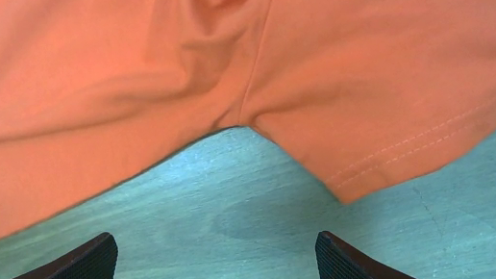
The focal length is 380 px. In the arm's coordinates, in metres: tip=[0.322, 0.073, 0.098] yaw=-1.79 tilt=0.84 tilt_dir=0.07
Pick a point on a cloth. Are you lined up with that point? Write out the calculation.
Cloth: at (68, 71)
Going straight down, the gripper lands at: (260, 213)
Offset right in the picture ≈ -0.132 m
Offset up in the picture ≈ 0.093 m
Picture right, in the arm's axes = (cos(yaw), sin(yaw)) = (cos(-1.79), sin(-1.79)) = (-0.217, -0.976)
Picture up, in the arm's axes = (-sin(yaw), cos(yaw)) = (0.976, -0.217)
Move = offset right × picture right + offset up × picture up = -0.132 × (-0.217, -0.976) + 0.093 × (0.976, -0.217) = (0.119, 0.109) m
Goal = tip + move = (0.322, 0.073) + (0.119, 0.109) = (0.441, 0.182) m
Length of the move = √(0.119² + 0.109²) = 0.161 m
Lined up (within 0.02 m)? 0.161 ≥ 0.02, so no
